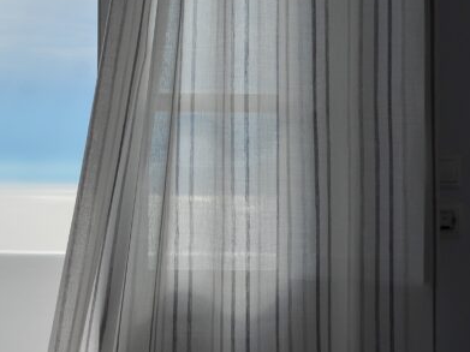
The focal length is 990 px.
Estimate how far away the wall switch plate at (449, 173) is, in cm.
248.2
